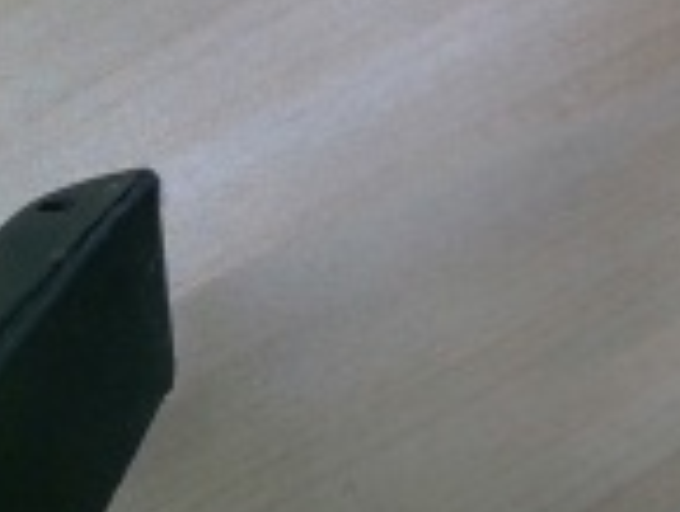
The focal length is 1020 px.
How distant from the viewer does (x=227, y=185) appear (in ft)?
0.415

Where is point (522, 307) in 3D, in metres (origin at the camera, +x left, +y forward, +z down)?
(-0.023, 0.126, 0.006)

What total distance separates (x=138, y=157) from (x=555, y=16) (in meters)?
0.057

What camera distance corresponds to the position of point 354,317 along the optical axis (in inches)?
4.93

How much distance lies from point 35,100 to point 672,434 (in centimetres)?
8.8

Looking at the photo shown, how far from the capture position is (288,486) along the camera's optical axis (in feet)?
0.401

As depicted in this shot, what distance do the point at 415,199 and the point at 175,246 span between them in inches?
1.16

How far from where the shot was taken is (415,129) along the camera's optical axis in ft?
0.422

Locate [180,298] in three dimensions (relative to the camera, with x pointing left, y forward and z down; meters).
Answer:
(0.018, 0.125, 0.005)

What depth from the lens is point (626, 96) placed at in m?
0.131

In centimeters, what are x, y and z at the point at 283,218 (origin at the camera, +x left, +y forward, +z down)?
(0.7, 12.6, -0.5)

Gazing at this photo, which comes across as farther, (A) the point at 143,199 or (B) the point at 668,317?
(B) the point at 668,317

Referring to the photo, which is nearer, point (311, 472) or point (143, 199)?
point (143, 199)

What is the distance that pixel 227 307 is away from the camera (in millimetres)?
125

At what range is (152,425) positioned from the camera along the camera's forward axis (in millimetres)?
123

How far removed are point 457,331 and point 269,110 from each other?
3.6 cm

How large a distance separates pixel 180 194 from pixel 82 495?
0.162 ft

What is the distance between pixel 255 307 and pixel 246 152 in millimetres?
19

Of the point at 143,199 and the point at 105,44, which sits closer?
the point at 143,199

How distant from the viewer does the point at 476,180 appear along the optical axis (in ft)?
0.420

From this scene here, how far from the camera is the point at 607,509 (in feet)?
0.404
